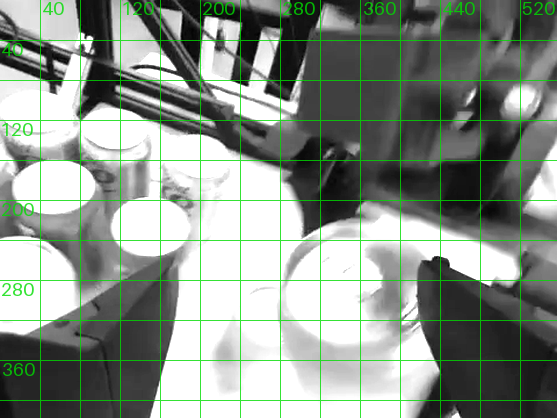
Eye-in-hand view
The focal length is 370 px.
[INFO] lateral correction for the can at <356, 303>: Right
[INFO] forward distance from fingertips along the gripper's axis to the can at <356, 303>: 0.018 m
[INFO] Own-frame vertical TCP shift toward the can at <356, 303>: Down
